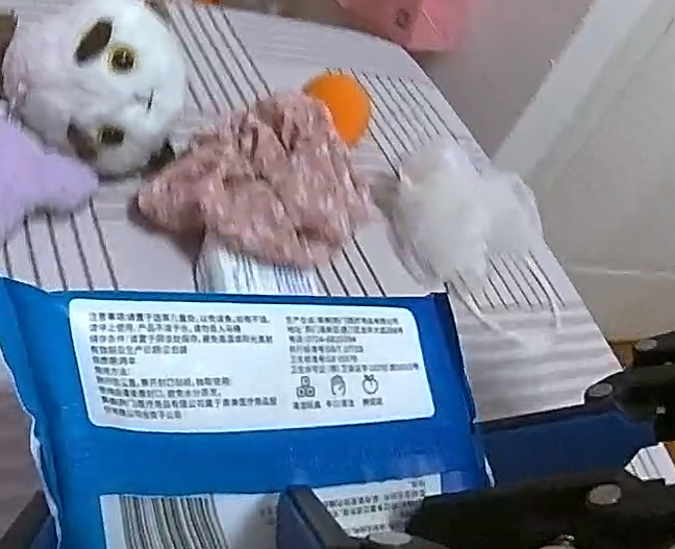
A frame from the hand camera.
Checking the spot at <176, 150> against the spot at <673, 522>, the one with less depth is the spot at <673, 522>.
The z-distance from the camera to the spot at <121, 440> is 15.1 cm.
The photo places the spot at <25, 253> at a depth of 27.8 cm.
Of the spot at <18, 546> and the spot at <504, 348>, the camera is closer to the spot at <18, 546>.
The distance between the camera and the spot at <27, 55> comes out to 28.3 cm.
